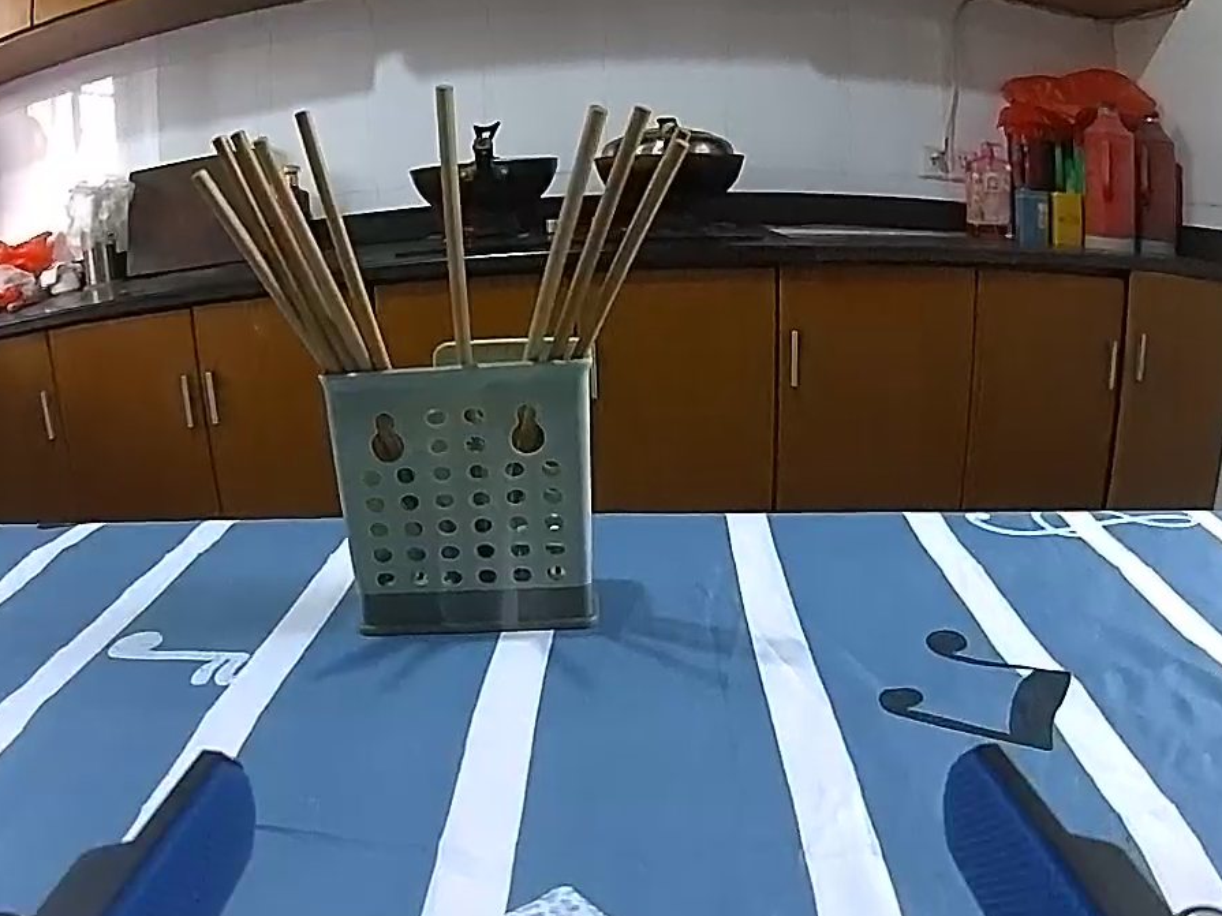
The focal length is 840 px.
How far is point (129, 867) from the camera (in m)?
0.080
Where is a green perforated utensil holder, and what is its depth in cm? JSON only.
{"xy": [464, 471], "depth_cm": 41.2}
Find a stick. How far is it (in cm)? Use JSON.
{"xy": [540, 317], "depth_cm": 37.5}
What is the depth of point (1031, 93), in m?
1.767
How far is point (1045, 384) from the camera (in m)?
1.579
